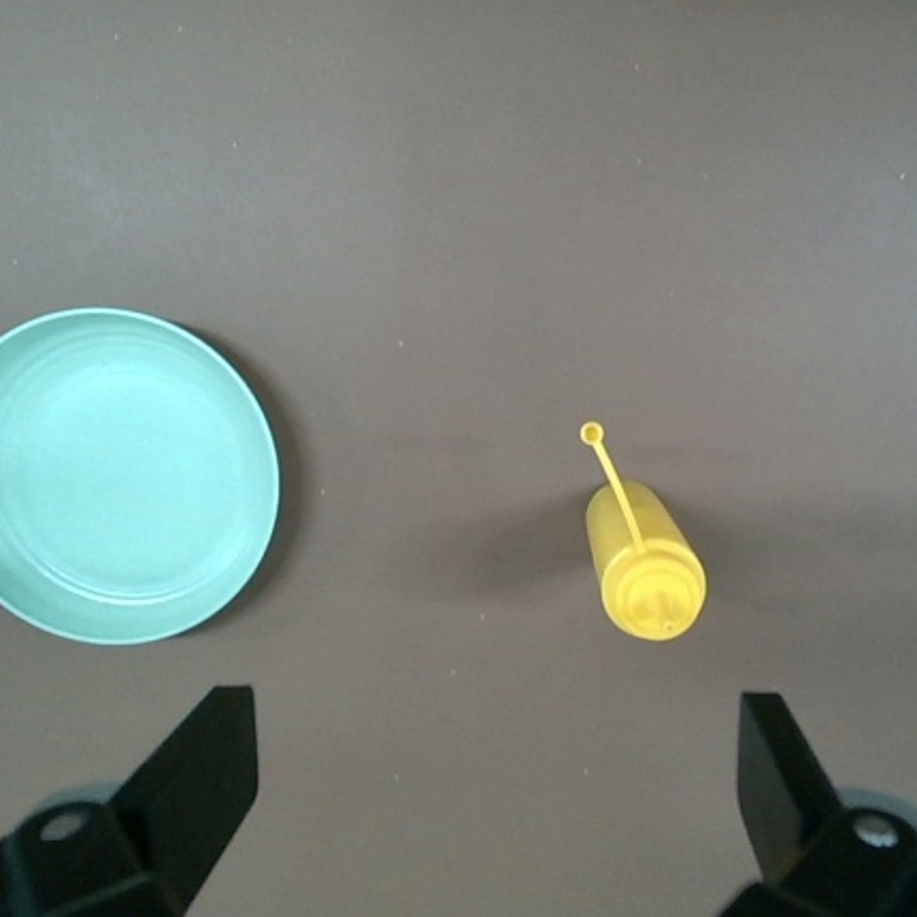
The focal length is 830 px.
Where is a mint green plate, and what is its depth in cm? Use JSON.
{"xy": [107, 464], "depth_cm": 49.4}
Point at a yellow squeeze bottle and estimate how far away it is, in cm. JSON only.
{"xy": [649, 571], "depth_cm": 36.4}
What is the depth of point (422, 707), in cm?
52.0
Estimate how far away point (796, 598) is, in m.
0.516
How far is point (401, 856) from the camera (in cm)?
53.1
